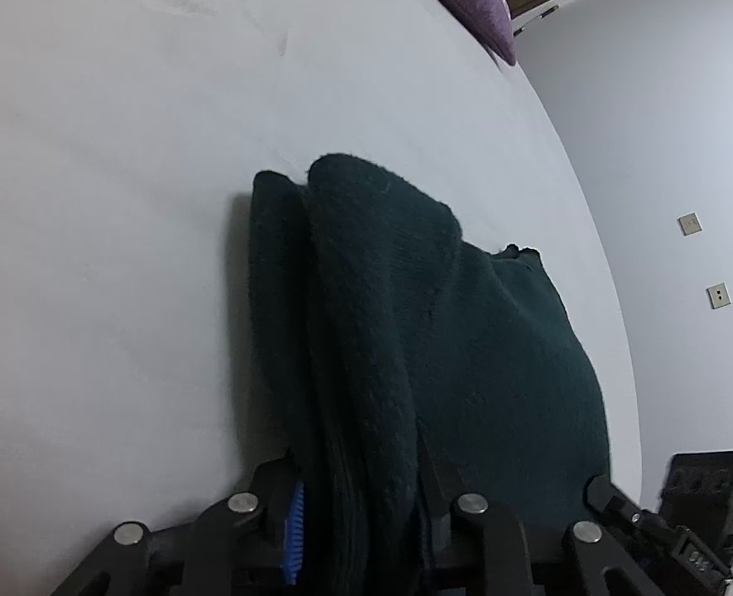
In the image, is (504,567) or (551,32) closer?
(504,567)

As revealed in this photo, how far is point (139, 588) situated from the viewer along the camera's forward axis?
0.05 m

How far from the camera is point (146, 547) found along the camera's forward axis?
0.06 metres

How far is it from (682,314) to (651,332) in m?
0.15

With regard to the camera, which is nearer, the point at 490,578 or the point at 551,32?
the point at 490,578

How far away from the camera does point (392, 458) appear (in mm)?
86

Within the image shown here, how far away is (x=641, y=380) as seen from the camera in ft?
3.88

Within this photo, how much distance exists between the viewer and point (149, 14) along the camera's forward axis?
125 millimetres

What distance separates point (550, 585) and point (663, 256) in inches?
62.67

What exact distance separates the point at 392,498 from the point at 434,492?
1.0 centimetres

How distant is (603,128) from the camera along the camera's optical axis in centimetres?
144.7

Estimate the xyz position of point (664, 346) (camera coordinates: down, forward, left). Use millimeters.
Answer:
(159, 1133, -1117)

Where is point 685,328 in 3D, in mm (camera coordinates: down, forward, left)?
(90, 1072, -1181)

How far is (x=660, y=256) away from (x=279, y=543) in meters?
1.63

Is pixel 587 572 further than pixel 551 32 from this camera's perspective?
No

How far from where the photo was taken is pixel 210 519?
0.07 meters

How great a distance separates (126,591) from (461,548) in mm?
67

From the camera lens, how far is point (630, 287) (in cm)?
126.6

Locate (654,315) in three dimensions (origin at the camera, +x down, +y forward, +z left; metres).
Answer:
(0.049, 1.184, -1.097)

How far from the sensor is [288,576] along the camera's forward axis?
0.06 m
